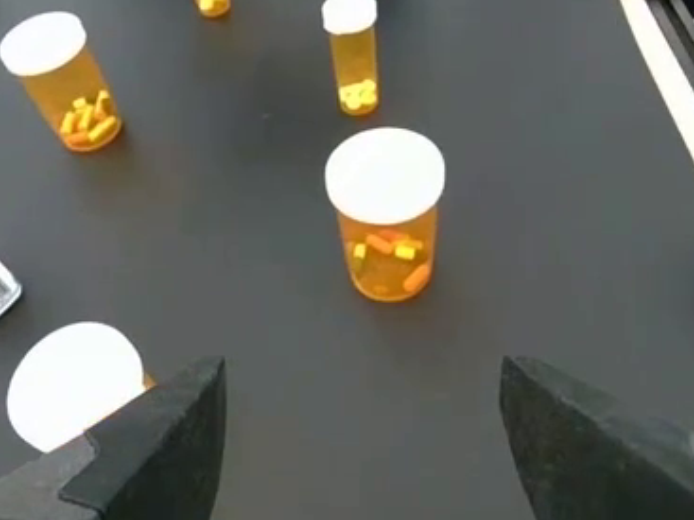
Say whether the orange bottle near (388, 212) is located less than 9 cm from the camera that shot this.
no
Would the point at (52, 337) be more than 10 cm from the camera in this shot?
yes
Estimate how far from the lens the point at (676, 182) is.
The camera's distance to the point at (676, 182) comes out to 30.4 cm.
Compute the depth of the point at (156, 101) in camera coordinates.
From the lens, the point at (156, 101) is about 37.9 cm away.
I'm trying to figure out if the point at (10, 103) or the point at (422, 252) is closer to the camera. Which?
Of the point at (422, 252) and the point at (10, 103), the one nearer the lens is the point at (422, 252).
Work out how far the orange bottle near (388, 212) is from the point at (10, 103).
The vector from the orange bottle near (388, 212) to the point at (10, 103) has a length of 30.6 cm.
